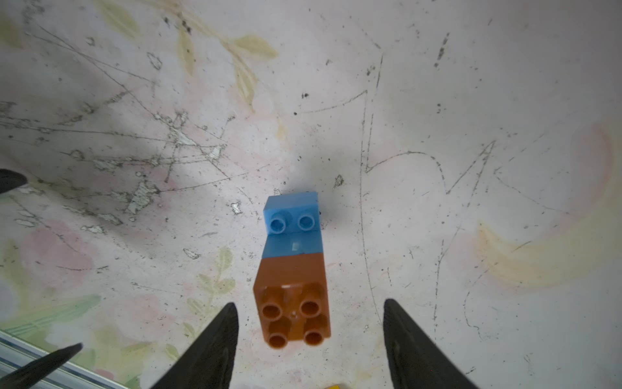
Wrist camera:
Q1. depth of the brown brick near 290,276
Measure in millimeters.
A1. 96 millimeters

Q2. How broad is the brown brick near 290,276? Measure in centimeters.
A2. 2.9 centimeters

